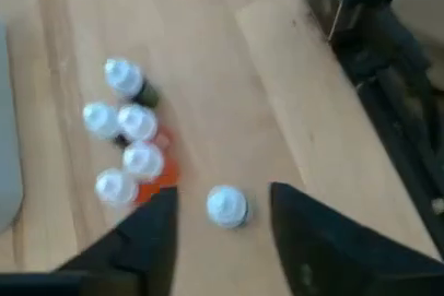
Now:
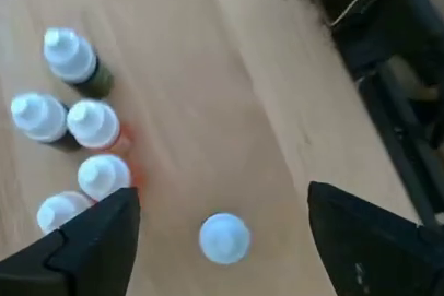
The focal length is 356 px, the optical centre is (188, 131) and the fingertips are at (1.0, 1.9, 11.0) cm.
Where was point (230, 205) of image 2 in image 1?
[243, 187]
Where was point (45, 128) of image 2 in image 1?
[105, 129]
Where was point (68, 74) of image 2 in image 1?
[122, 91]
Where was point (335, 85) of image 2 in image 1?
[336, 91]
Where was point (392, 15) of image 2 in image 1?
[369, 30]
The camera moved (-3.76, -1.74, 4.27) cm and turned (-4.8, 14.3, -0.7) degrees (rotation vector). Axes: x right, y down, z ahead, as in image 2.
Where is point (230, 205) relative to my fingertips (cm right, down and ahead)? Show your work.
In image 1: (243, 187)
Lens distortion: small
With the camera's turn undone = (243, 187) rotated by (4.8, -14.3, 0.7) degrees = (153, 156)
Parallax in x = 153 - 230 = -77 px
Pixels from centre = 153 - 188 = -35 px
Depth = (focal length * move right - pixels from centre * move ahead) / parallax = (356 * (-3.76) - (-35) * 4.27) / (-77) = (-1338.56 - (-149.45)) / (-77) = -1189.11 / (-77) = 15.4 cm
Right of the camera = (x - centre x) * depth / focal length = (230 - 188) * 15.4 / 356 = 1.8 cm
Down from the camera = (y - centre y) * depth / focal length = (205 - 131) * 15.4 / 356 = 3.2 cm
Offset = (right, down, depth) - fingertips = (1.8, 3.2, 15.4) - (1.0, 1.9, 11.0) = (0.8, 1.3, 4.4) cm
Between the fingers? no
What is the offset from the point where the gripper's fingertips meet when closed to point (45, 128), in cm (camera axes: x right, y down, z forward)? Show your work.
In image 1: (105, 129)
Lens distortion: small
With the camera's turn undone = (105, 129) rotated by (4.8, -14.3, 0.7) degrees = (3, 96)
Parallax in x = 3 - 45 = -42 px
Pixels from centre = 3 - 188 = -185 px
Depth = (focal length * move right - pixels from centre * move ahead) / parallax = (356 * (-3.76) - (-185) * 4.27) / (-42) = (-1338.56 - (-789.95)) / (-42) = -548.61 / (-42) = 13.1 cm
Right of the camera = (x - centre x) * depth / focal length = (45 - 188) * 13.1 / 356 = -5.3 cm
Down from the camera = (y - centre y) * depth / focal length = (128 - 131) * 13.1 / 356 = -0.1 cm
Offset = (right, down, depth) - fingertips = (-5.3, -0.1, 13.1) - (1.0, 1.9, 11.0) = (-6.3, -2.0, 2.1) cm
Between the fingers? no
